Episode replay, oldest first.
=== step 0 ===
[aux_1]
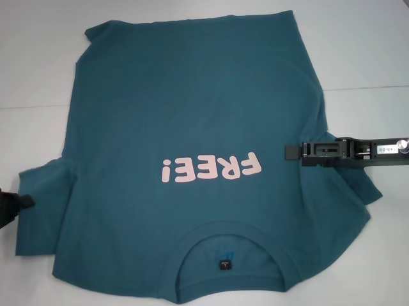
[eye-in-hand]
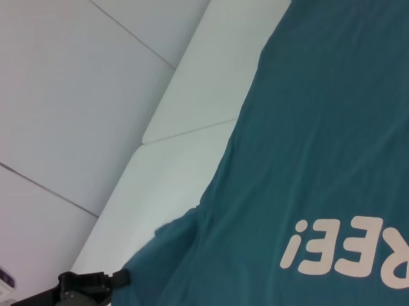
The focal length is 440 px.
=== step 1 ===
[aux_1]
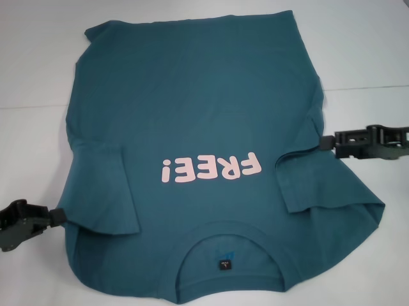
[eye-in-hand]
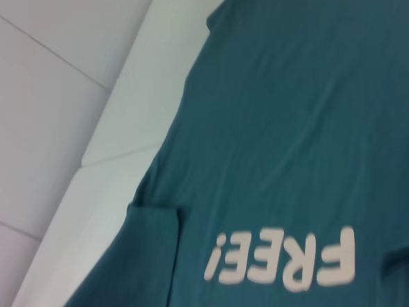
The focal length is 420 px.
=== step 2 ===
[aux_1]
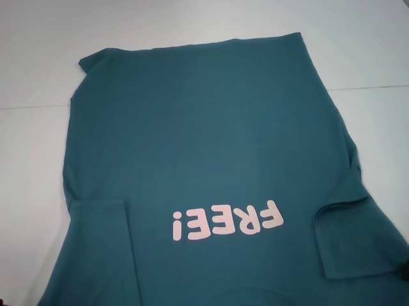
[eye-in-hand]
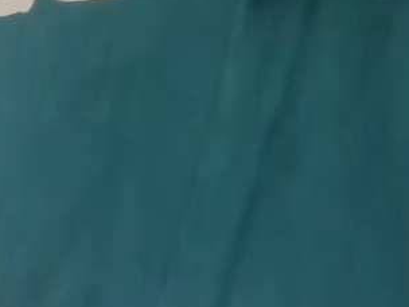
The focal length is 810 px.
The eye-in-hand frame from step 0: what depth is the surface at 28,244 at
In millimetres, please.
832 mm
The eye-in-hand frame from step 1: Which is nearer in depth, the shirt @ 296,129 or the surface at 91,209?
The shirt @ 296,129
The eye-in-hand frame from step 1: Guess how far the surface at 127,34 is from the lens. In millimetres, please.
1074 mm
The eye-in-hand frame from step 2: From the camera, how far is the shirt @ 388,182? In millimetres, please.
259 mm
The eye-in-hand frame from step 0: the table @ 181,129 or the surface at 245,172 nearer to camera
The surface at 245,172
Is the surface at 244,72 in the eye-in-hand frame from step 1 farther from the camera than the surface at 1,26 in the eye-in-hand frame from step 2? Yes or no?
Yes
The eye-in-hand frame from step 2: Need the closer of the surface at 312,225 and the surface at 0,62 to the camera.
The surface at 312,225
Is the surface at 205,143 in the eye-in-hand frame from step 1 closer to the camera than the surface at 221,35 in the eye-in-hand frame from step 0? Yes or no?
Yes
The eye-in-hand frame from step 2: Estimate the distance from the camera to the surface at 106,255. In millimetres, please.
290 mm
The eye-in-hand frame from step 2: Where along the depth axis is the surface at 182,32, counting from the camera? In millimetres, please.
291 mm
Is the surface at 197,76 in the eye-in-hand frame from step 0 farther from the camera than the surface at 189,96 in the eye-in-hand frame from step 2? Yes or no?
Yes
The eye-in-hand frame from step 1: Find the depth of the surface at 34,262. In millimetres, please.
833 mm
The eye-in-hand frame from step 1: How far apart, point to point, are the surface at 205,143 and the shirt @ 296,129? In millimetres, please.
159 mm
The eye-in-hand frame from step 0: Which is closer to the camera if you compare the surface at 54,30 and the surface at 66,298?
The surface at 66,298
